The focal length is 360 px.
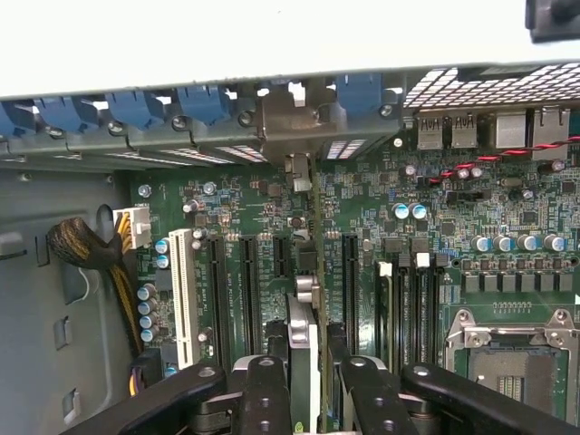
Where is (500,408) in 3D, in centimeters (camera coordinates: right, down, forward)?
(4.9, 4.3, 8.1)

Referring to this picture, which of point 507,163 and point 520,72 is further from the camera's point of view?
point 507,163

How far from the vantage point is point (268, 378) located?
0.314 feet

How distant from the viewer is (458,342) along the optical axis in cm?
21.3

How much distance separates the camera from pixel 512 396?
0.702ft

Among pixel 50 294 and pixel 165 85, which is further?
pixel 50 294

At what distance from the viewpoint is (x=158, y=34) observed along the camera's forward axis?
0.209 ft

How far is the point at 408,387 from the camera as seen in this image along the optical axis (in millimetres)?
96

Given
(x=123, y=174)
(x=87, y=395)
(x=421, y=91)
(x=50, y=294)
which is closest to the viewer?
(x=421, y=91)

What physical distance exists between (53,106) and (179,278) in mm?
135

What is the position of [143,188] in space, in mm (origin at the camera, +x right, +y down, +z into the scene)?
(-90, -21, 221)

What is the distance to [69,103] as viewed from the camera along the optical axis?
0.096 m

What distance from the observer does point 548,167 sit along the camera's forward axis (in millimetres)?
195

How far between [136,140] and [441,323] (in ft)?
0.640

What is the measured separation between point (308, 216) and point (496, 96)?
0.112m

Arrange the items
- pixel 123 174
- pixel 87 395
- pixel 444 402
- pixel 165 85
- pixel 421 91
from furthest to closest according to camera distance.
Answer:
pixel 123 174 > pixel 87 395 > pixel 421 91 > pixel 444 402 > pixel 165 85

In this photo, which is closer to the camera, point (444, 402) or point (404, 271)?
point (444, 402)

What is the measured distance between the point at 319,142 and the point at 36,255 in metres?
0.136

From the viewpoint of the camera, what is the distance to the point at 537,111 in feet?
0.562

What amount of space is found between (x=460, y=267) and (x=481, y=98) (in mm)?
100

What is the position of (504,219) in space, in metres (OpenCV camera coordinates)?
(0.125, -0.001, 0.206)

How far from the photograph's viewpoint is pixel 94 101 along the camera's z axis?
104 mm

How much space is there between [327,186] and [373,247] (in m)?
0.046
